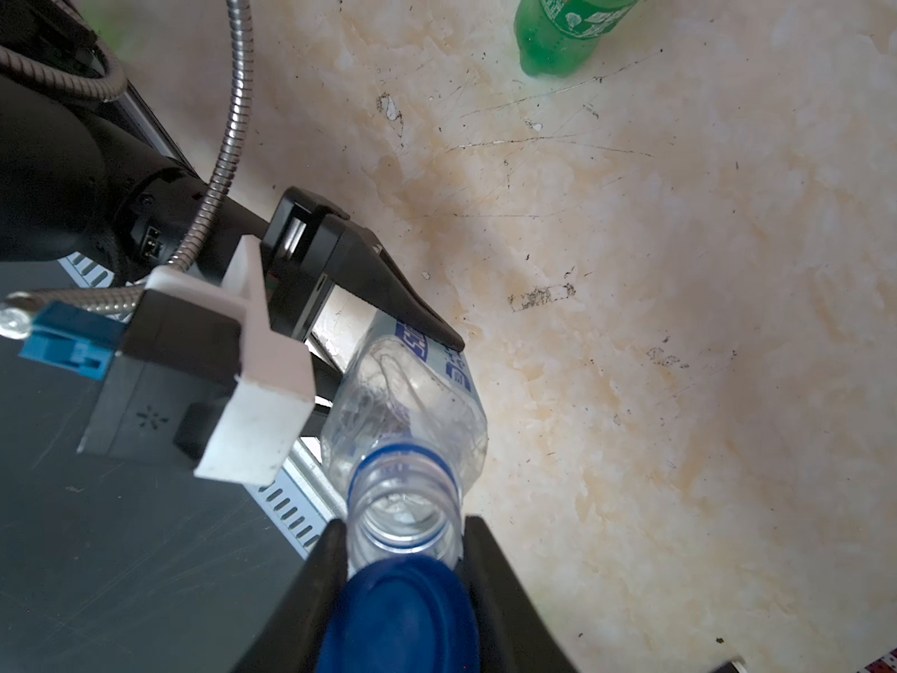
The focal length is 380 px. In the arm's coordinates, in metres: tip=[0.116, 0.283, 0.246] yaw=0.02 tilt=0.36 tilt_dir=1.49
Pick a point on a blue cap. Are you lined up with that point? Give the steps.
Blue cap: at (401, 627)
Spot straight below the gripper: (409, 545)
Error right in the image ≈ -0.002 m
Error up in the image ≈ 0.001 m
Image right, in the arm's axes = (cos(yaw), sin(yaw)) = (cos(0.02), sin(0.02)) = (1.000, 0.020)
Image up, in the arm's axes = (-sin(yaw), cos(yaw)) = (-0.020, 1.000)
Move = error right * image right + error up * image up = -0.002 * (1.000, 0.020) + 0.001 * (-0.020, 1.000) = (-0.002, 0.001) m
Target = tip + move = (0.116, 0.283) + (-0.002, 0.001) = (0.114, 0.284) m
Length of the move = sqrt((-0.002)^2 + 0.001^2) = 0.002 m
Lined up (within 0.02 m)? 0.002 < 0.02, so yes
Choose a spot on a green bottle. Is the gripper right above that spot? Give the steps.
Green bottle: at (562, 29)
Spot straight below the gripper: (409, 545)
Error right in the image ≈ 0.099 m
Error up in the image ≈ 0.210 m
Image right, in the arm's axes = (cos(yaw), sin(yaw)) = (cos(0.02), sin(0.02)) = (1.000, 0.020)
Image up, in the arm's axes = (-sin(yaw), cos(yaw)) = (-0.020, 1.000)
Move = error right * image right + error up * image up = 0.099 * (1.000, 0.020) + 0.210 * (-0.020, 1.000) = (0.095, 0.212) m
Target = tip + move = (0.116, 0.283) + (0.095, 0.212) = (0.211, 0.495) m
Length of the move = sqrt(0.095^2 + 0.212^2) = 0.232 m
Lined up (within 0.02 m)? 0.232 >= 0.02, so no
